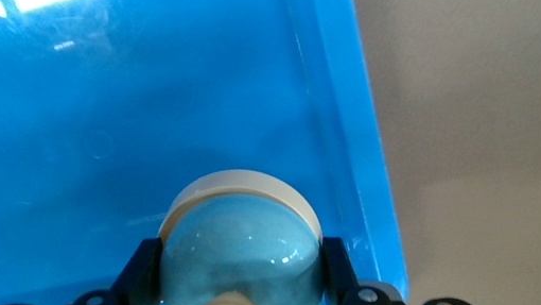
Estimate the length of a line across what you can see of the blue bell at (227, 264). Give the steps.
Actual size ~ 5.4 cm
Opposite edges: (160, 266), (321, 263)
Apparent size = sqrt((321 - 160)**2 + (266 - 263)**2) = 161 px
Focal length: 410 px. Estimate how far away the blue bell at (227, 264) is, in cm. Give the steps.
Distance from the camera = focal length * actual size / apparent size = 410 * 5.4 / 161 = 13.8 cm
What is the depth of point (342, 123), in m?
0.172
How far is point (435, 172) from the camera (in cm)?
21.3
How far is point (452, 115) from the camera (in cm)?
20.2
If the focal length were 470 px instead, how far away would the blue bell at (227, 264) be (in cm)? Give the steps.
Distance from the camera = focal length * actual size / apparent size = 470 * 5.4 / 161 = 15.8 cm
